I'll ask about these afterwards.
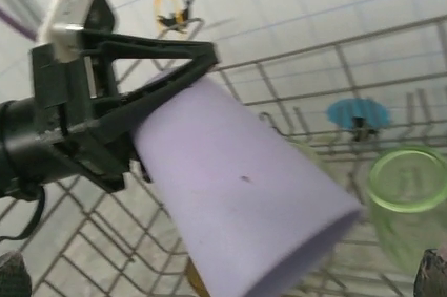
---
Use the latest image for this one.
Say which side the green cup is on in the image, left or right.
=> right
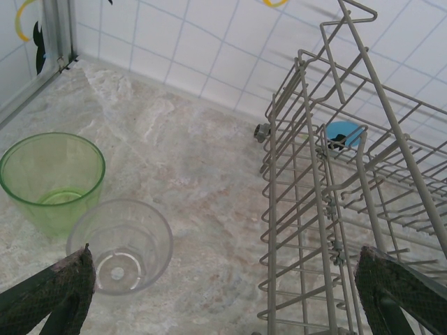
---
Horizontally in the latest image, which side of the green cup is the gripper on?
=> right
